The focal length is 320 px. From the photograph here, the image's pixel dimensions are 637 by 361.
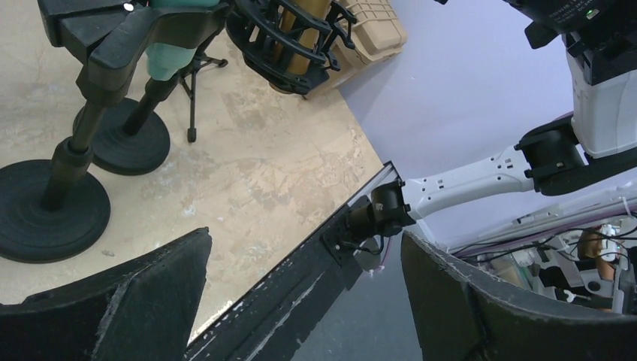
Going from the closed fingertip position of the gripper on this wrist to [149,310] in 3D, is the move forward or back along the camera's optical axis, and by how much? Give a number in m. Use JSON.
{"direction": "back", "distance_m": 0.056}

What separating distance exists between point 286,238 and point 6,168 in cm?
36.0

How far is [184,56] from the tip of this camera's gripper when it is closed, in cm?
14.5

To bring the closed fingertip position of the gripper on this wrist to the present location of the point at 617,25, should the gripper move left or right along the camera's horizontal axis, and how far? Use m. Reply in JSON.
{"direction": "right", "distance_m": 0.237}

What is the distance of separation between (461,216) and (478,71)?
37.3cm

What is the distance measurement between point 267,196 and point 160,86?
265 mm

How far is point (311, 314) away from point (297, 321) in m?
0.03

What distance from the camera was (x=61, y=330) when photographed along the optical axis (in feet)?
0.20

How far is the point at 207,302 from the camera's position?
41.6 cm

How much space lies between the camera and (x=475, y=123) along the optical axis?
76.8 cm

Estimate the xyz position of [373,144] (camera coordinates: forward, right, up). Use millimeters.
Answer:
(917, 142, 111)

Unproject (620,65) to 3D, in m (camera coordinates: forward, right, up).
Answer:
(0.275, 0.255, 0.101)

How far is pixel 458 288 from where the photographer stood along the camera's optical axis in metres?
0.09

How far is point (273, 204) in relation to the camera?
0.56 meters

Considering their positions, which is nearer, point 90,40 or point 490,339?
point 490,339

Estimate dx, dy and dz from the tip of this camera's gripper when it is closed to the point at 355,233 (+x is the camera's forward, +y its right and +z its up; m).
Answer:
(0.494, 0.072, -0.075)

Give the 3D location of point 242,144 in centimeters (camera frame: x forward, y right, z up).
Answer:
(56.0, -14.1, 6.8)

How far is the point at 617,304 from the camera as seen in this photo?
584 millimetres

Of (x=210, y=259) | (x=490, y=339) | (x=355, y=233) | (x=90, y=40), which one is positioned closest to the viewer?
(x=490, y=339)

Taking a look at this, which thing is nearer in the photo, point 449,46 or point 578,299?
point 449,46

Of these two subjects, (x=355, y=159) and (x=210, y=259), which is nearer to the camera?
(x=210, y=259)

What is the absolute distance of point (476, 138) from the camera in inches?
30.70

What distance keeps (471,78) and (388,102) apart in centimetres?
20.6

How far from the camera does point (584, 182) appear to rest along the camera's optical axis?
17.34 inches

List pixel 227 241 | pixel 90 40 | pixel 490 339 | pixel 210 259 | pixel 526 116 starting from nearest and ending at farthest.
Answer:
pixel 490 339
pixel 90 40
pixel 210 259
pixel 227 241
pixel 526 116

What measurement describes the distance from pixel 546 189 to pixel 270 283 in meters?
0.43

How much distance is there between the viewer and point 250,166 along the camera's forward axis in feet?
1.82
